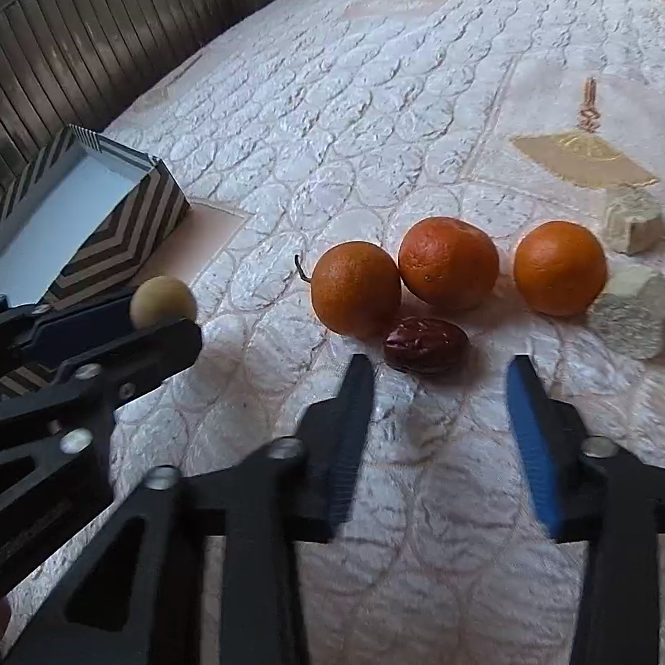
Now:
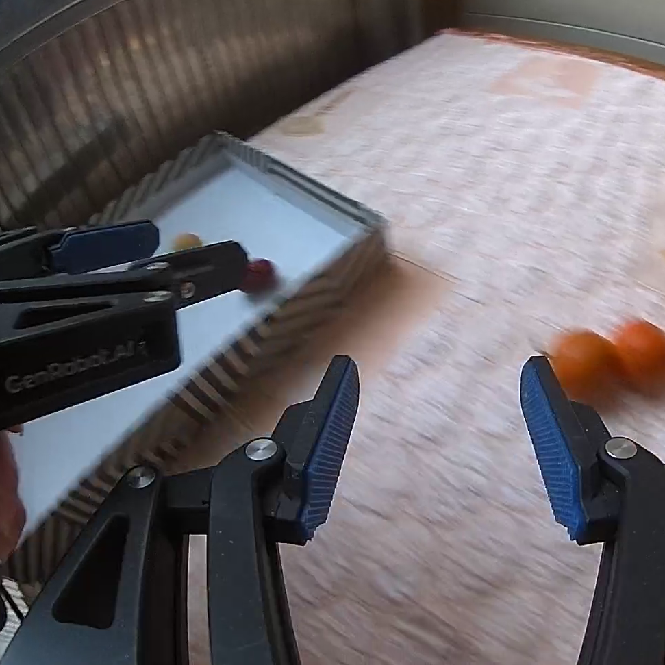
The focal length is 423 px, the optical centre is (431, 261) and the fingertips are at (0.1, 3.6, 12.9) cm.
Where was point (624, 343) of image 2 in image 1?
[409, 253]
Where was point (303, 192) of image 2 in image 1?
[121, 159]
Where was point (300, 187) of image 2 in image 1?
[117, 155]
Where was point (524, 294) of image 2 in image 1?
[317, 215]
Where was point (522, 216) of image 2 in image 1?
[336, 131]
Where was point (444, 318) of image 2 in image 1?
[226, 257]
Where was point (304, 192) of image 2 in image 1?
[121, 160]
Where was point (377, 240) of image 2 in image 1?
[170, 188]
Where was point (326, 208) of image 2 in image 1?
[135, 169]
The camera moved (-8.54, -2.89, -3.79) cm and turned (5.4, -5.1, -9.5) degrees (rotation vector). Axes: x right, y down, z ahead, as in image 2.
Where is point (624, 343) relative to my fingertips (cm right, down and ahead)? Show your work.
In image 1: (409, 253)
Lens distortion: too large to triangulate
Depth ≈ 17.8 cm
Right of the camera ≈ 8.9 cm
Down from the camera ≈ 3.8 cm
From the fingertips = (right, down, depth) - fingertips = (8.9, 3.8, 17.8) - (0.1, 3.6, 12.9) = (8.8, 0.2, 4.9) cm
If I closed now, would that point be between the fingertips? no
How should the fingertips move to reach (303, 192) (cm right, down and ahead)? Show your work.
In image 1: (121, 159)
Lens distortion: too large to triangulate
Depth ≈ 28.4 cm
Right of the camera ≈ -9.0 cm
Down from the camera ≈ -4.9 cm
From the fingertips = (right, down, depth) - fingertips = (-9.0, -4.9, 28.4) - (0.1, 3.6, 12.9) = (-9.1, -8.5, 15.5) cm
If I closed now, would that point be between the fingertips? no
